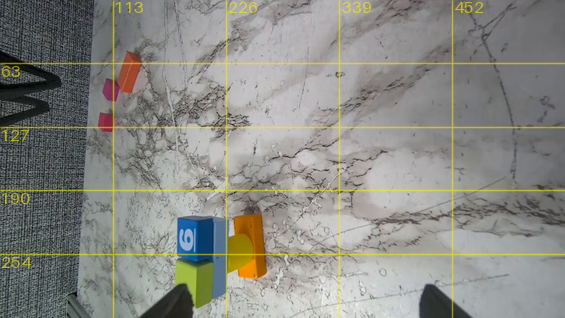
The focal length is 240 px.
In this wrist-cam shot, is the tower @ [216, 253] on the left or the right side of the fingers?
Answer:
left
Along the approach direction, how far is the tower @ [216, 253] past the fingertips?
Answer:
0.08 m
